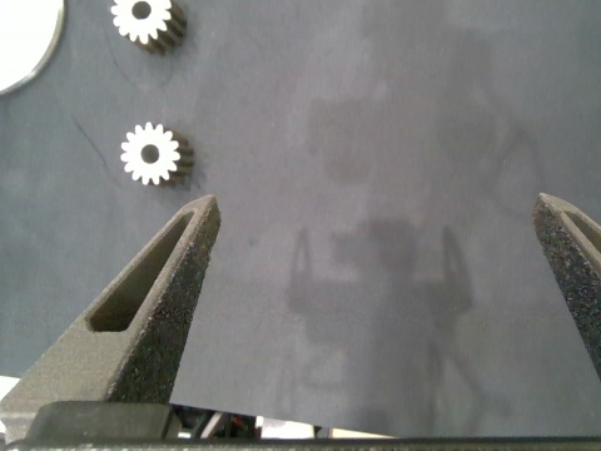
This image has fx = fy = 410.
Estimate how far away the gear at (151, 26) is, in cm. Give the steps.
Physical size ≈ 4.5 cm
Opposite edges: (117, 26), (185, 26)
Size in the image = 185 - 117 = 68 px
Depth = focal length * physical size / size in the image = 410 * 4.5 / 68 = 27.1 cm
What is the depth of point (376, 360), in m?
0.29
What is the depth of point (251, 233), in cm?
29.9
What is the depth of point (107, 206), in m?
0.31
